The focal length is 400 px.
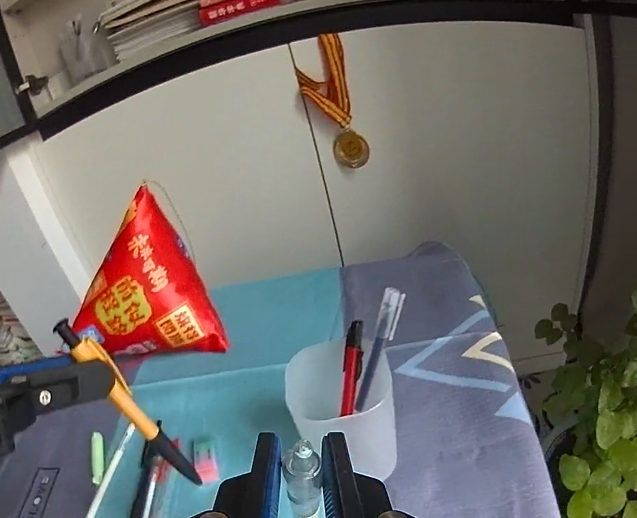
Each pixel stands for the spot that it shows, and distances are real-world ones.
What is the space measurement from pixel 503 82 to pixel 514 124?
0.079m

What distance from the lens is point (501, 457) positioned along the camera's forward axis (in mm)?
259

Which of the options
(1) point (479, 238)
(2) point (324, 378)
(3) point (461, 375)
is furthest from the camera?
(1) point (479, 238)

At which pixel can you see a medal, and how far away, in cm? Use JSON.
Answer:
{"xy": [350, 148], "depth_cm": 64.5}

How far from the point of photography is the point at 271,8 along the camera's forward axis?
558 mm

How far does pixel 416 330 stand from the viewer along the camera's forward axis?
401 millimetres

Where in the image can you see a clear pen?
[303, 485]

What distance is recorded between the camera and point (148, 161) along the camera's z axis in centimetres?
66.9

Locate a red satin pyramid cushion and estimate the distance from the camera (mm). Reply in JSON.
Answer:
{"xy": [151, 291], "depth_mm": 406}

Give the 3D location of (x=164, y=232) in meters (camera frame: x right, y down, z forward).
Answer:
(-0.173, -0.035, 0.433)

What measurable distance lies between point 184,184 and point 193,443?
0.495 metres

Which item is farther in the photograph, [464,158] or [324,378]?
[464,158]

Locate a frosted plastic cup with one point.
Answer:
[344, 416]

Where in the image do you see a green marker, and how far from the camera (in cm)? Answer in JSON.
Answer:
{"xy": [98, 458], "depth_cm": 32.0}

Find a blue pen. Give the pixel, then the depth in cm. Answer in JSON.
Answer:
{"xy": [376, 351], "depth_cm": 25.5}

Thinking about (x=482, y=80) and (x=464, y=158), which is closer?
(x=482, y=80)

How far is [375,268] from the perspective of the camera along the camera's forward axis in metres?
0.524

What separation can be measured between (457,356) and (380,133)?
41.7 centimetres

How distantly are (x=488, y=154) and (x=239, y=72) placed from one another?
1.435 feet

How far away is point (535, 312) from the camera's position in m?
0.817

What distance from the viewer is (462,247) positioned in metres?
0.748

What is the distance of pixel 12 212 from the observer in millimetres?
633

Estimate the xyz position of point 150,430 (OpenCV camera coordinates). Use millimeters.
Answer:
(-85, 83, 175)
